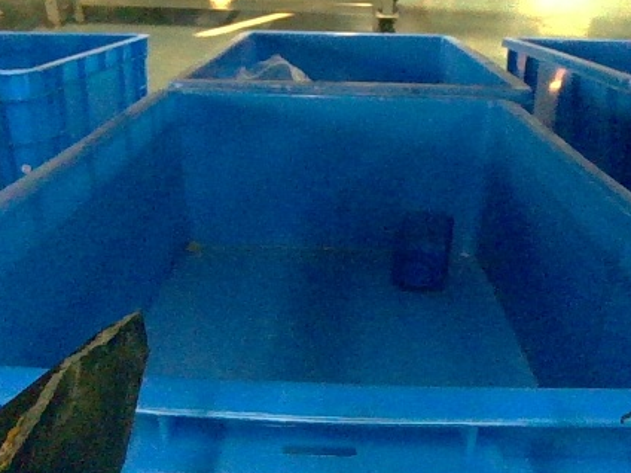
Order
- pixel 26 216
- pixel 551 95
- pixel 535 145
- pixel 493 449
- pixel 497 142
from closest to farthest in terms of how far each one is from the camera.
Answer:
1. pixel 493 449
2. pixel 26 216
3. pixel 535 145
4. pixel 497 142
5. pixel 551 95

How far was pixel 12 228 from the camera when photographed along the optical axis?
0.944ft

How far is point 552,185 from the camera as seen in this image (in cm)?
38.7

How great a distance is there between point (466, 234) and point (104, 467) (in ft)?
1.644

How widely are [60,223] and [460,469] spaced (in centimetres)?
25.6

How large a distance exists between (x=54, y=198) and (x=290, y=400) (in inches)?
8.74

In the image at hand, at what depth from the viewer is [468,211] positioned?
55.7cm

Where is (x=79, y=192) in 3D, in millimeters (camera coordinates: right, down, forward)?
(-138, -26, 359)

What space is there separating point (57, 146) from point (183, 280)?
0.917 ft

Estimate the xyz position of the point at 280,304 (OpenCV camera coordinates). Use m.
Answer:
(-0.029, 0.057, 0.509)

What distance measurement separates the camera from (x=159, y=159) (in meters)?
0.511

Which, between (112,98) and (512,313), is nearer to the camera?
(512,313)

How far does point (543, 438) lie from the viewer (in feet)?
0.549

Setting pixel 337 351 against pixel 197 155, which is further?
pixel 197 155

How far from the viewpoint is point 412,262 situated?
0.506m

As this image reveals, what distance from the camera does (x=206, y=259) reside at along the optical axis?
0.572 m

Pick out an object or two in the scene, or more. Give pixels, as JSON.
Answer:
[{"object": "blue bin", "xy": [328, 403]}]

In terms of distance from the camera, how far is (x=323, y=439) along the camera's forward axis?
0.554 ft
